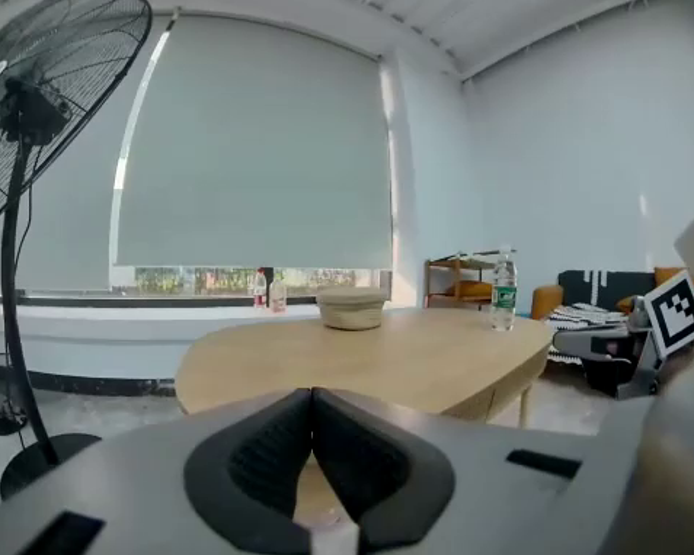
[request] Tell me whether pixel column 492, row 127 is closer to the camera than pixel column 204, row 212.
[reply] Nope.
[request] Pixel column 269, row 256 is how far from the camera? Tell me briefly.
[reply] The depth of pixel column 269, row 256 is 1.26m.
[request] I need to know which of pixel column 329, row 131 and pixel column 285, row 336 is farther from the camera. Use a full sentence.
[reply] Of pixel column 329, row 131 and pixel column 285, row 336, the camera is farther from pixel column 329, row 131.
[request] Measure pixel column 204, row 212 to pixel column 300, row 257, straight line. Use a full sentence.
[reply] As the crow flies, pixel column 204, row 212 to pixel column 300, row 257 is 0.64m.
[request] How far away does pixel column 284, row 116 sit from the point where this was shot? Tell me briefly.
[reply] Pixel column 284, row 116 is at a depth of 1.28m.
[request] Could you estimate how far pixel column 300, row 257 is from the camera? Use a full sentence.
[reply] By my estimate, pixel column 300, row 257 is 1.36m from the camera.
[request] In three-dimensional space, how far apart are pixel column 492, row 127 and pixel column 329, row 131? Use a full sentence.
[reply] The actual distance between pixel column 492, row 127 and pixel column 329, row 131 is close to 1.90m.
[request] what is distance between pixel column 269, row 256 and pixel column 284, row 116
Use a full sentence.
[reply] The real-world distance between pixel column 269, row 256 and pixel column 284, row 116 is approximately 0.98m.
